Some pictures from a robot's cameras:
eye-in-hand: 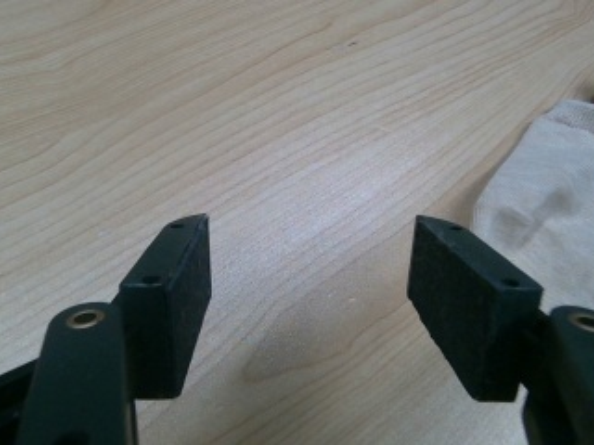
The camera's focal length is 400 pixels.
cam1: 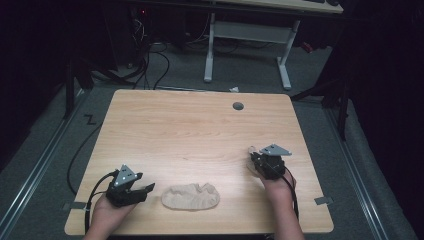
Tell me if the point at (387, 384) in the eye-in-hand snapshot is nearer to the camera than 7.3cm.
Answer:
no
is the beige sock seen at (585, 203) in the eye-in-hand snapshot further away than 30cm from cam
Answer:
no
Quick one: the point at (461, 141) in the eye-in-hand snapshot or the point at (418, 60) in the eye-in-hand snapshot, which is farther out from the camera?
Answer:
the point at (418, 60) in the eye-in-hand snapshot
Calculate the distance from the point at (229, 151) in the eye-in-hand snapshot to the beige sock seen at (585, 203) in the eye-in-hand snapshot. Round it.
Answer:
15cm
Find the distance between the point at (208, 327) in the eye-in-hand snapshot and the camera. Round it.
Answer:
13cm
